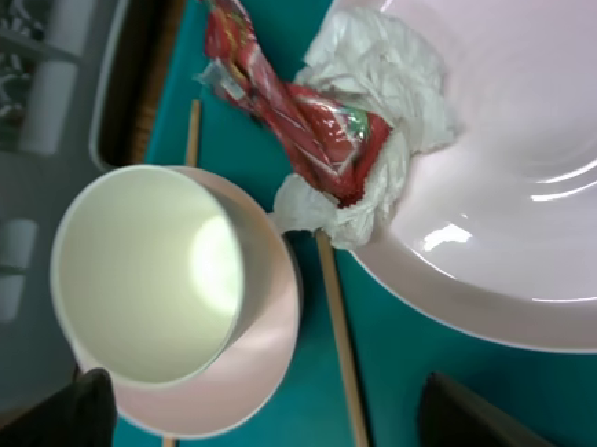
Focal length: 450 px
If the robot pushed the white cup seen at (147,273) sideways toward the white tissue seen at (387,68), would it push to the left or right, as seen by the camera?
right

If the aim is to nudge the red wrapper seen at (289,102) so it ends up further from the white cup seen at (147,273), should the gripper contact the red wrapper seen at (289,102) on its right or left side from the camera's perspective?
left

Putting the red wrapper seen at (289,102) into the spot the white tissue seen at (387,68) currently occupies means moving it which way in the image, left or right?
right

